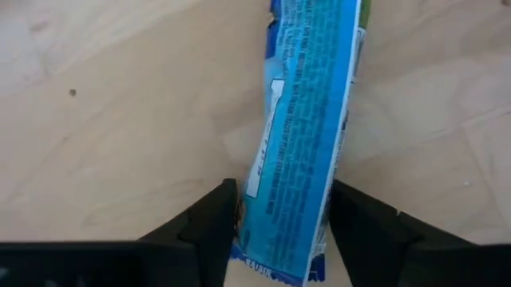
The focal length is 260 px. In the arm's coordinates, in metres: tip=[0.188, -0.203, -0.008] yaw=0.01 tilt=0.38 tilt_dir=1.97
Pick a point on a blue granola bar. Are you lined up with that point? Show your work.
Blue granola bar: pixel (307, 119)
Going straight down, the gripper lands at: (279, 188)
Gap right in the image: about 0.010 m
Gap up in the image: about 0.027 m
Image right, in the arm's axes = (cos(yaw), sin(yaw)) = (cos(0.01), sin(0.01)) = (1.000, 0.010)
Image up, in the arm's axes = (-sin(yaw), cos(yaw)) = (-0.010, 1.000)
Move = gap right * image right + gap up * image up = 0.010 * (1.000, 0.010) + 0.027 * (-0.010, 1.000) = (0.010, 0.027) m
Goal = tip + move = (0.188, -0.203) + (0.010, 0.027) = (0.198, -0.176) m
Length of the move = sqrt(0.010^2 + 0.027^2) = 0.029 m
Lined up (within 0.02 m)? 0.029 >= 0.02, so no
